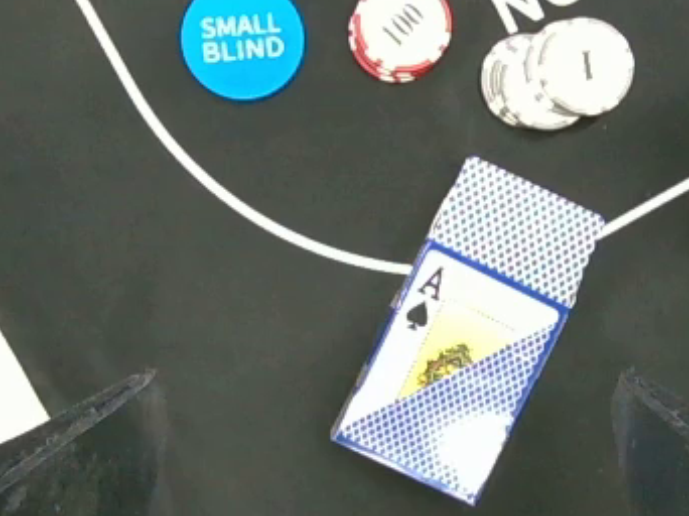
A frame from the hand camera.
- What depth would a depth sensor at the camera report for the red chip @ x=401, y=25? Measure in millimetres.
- 331 mm
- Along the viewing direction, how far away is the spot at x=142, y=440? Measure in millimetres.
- 145 mm
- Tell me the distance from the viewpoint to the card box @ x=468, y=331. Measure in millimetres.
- 316 mm
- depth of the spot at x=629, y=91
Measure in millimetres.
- 338 mm
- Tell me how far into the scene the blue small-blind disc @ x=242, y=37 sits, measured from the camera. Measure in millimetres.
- 339 mm
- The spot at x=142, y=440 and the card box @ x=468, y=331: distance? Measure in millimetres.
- 192 mm
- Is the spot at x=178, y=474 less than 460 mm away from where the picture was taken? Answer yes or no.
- yes
